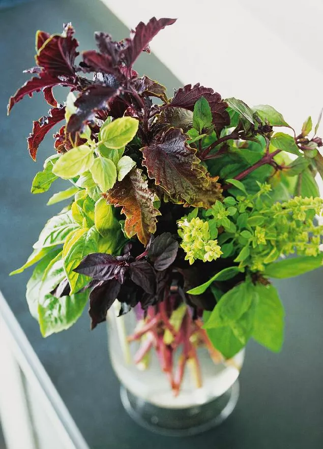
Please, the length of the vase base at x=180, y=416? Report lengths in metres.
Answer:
0.099 m
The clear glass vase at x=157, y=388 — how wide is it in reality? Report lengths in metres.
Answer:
0.090 m
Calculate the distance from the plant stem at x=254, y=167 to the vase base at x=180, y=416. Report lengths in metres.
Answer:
0.281 m
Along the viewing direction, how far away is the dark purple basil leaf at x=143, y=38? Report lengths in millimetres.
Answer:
508 mm
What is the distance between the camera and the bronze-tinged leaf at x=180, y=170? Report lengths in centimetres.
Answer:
53.4 cm
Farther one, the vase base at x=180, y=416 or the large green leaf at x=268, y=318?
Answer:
the vase base
